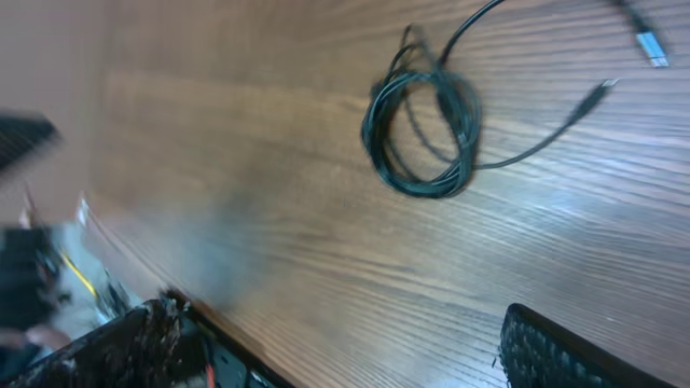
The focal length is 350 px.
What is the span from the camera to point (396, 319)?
368 mm

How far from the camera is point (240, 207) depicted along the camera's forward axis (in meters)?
0.514

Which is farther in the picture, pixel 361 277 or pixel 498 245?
pixel 361 277

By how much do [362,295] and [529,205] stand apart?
0.646 ft

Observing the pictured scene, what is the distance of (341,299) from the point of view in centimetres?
40.8

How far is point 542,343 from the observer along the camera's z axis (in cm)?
7.6

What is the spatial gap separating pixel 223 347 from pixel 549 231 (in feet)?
1.428

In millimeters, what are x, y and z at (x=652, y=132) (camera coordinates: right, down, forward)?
(231, -45, 258)

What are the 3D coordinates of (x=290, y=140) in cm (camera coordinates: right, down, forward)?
(-6.8, -6.8, 46.4)

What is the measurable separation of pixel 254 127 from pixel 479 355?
0.395m

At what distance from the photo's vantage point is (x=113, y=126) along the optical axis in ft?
2.519

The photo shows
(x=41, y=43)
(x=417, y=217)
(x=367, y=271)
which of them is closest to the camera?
(x=417, y=217)

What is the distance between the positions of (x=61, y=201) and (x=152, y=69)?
401mm

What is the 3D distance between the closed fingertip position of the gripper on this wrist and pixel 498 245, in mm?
262

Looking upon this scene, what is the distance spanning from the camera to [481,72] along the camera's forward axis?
12.95 inches

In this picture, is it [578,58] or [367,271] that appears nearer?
[578,58]

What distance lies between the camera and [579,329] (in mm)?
278

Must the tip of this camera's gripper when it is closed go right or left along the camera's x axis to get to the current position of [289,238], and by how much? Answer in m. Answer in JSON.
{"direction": "left", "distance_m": 0.069}

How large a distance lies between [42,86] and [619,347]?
1.029 meters

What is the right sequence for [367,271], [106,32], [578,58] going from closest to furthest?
1. [578,58]
2. [367,271]
3. [106,32]

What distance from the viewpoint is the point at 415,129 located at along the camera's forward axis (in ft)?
1.195

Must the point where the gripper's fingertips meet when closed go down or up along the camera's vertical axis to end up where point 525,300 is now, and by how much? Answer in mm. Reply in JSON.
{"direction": "down", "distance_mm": 59}

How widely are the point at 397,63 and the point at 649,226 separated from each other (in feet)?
0.871

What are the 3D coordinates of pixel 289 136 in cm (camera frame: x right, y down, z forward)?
(-7.0, -7.4, 46.5)

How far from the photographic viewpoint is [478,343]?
32.1cm

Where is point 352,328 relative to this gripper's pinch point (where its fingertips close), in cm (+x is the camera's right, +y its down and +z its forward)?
(1.1, 12.1, 30.4)

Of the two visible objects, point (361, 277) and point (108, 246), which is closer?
point (361, 277)
